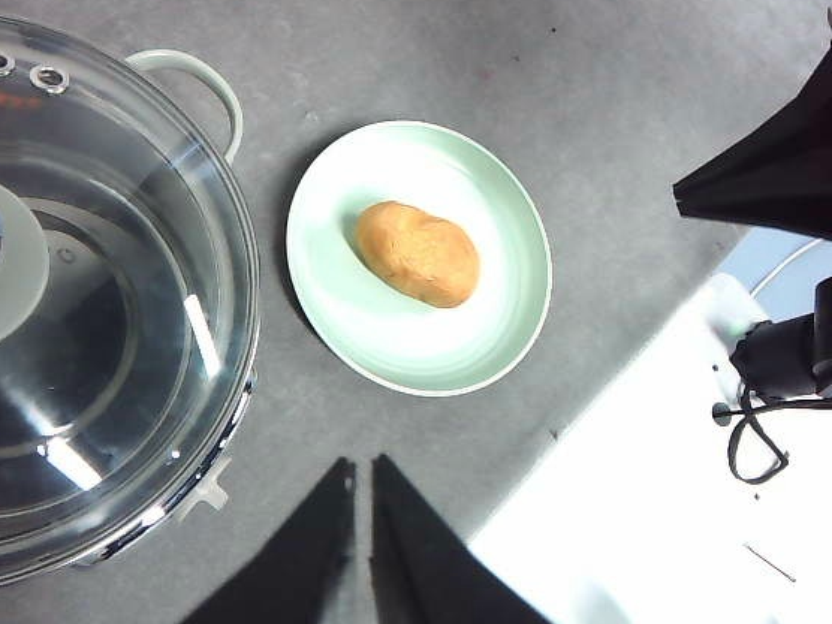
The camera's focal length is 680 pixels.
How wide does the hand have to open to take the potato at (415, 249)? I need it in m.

~0.055 metres.

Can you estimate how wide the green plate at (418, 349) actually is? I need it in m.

~0.205 metres.

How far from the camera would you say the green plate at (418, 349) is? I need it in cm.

~48.8 centimetres.

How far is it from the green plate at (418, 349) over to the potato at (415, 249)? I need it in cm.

~7.7 centimetres.

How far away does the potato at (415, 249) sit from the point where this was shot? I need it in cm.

~45.4 centimetres.

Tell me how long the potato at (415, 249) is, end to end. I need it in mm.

~92 millimetres.

